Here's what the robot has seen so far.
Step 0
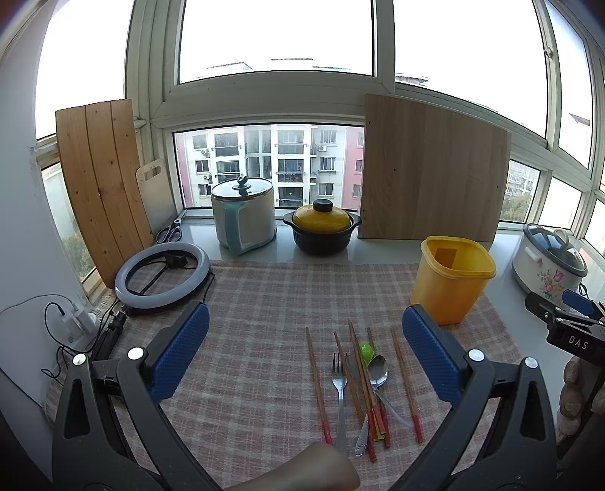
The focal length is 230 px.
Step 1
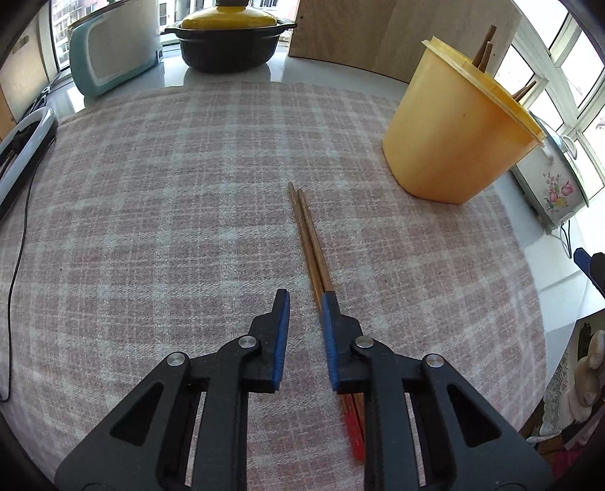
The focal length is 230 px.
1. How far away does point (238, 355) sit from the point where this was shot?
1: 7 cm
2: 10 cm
1
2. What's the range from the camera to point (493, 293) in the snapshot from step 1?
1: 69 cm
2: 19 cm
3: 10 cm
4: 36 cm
2
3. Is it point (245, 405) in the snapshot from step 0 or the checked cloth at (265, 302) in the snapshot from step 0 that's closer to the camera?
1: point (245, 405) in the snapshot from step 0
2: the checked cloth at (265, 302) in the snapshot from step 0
1
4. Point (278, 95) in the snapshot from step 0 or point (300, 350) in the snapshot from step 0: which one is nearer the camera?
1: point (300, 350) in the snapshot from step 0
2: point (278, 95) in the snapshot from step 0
1
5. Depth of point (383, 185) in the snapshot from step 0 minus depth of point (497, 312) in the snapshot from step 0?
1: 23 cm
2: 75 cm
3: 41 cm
1
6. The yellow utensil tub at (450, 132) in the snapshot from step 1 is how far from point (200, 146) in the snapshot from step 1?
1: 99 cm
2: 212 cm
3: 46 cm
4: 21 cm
4
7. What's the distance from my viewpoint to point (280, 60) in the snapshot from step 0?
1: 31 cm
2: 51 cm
2
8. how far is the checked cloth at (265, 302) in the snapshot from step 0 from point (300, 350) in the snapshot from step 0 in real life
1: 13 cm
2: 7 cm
1
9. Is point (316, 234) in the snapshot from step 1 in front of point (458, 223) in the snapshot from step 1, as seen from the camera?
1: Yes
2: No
1
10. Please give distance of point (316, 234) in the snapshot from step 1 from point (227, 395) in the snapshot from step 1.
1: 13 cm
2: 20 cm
1
